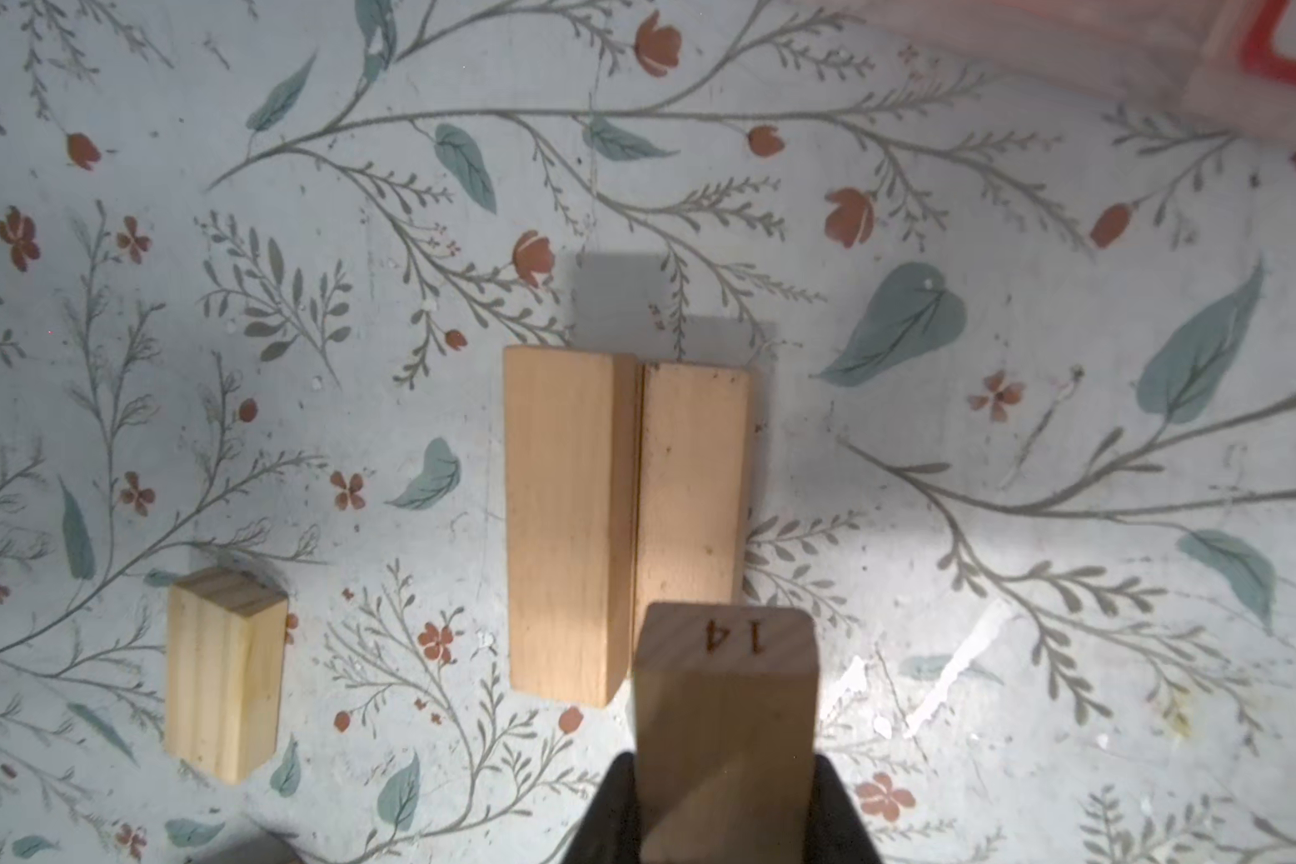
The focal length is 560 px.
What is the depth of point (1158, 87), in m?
0.108
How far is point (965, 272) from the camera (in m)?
0.121
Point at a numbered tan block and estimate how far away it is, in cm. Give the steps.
Position in the image: (223, 611)
Edges: (213, 775), (230, 571)
Size in the image = √((230 − 213)² + (775 − 571)²) = 205 px
Actual size ≈ 6.3 cm
Depth = focal length × actual size / size in the image = 560 × 6.3 / 205 = 17.2 cm
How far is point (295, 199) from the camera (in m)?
0.151
